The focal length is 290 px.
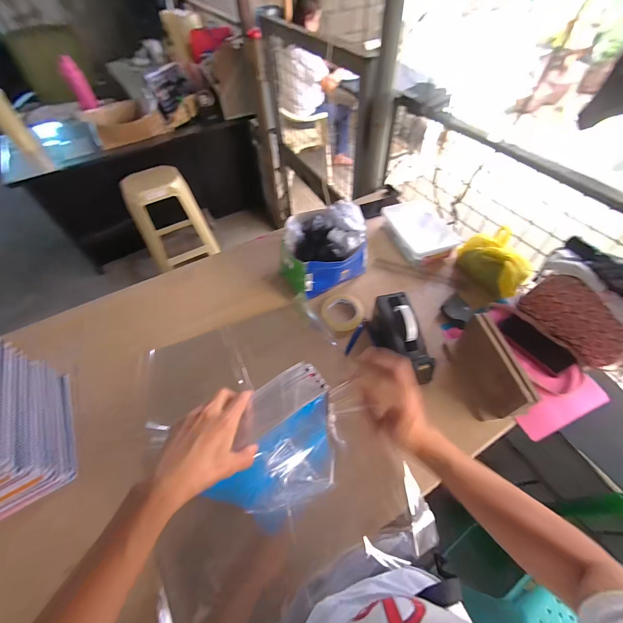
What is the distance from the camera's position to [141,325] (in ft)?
3.015

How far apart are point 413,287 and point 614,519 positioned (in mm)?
934

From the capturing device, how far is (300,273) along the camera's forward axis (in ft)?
2.438

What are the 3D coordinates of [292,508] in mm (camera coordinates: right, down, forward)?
(-35, 369, 538)

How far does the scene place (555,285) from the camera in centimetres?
68.3

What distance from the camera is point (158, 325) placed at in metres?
0.942

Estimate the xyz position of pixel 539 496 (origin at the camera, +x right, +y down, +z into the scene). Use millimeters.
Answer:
(859, 696, 1082)

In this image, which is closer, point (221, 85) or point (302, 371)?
point (302, 371)

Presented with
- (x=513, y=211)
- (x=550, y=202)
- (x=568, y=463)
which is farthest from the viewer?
(x=568, y=463)

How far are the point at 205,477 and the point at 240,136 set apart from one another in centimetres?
267.7

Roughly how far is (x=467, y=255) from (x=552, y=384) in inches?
14.76

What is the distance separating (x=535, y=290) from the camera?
73.3cm

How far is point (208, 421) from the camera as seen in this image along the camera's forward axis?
0.310m

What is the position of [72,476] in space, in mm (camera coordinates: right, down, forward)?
(-487, 335, 585)

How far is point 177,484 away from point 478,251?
83.7 centimetres

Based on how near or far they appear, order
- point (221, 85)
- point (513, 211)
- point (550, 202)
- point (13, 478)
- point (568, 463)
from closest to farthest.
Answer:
point (13, 478), point (550, 202), point (513, 211), point (568, 463), point (221, 85)

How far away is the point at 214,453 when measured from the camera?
29.6 centimetres

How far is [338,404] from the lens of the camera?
61.3 centimetres

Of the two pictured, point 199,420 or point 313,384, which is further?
point 313,384

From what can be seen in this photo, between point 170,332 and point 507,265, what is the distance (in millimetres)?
1012

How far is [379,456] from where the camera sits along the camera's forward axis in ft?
1.835

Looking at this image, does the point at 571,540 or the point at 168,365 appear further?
the point at 168,365

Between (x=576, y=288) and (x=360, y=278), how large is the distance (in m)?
0.496
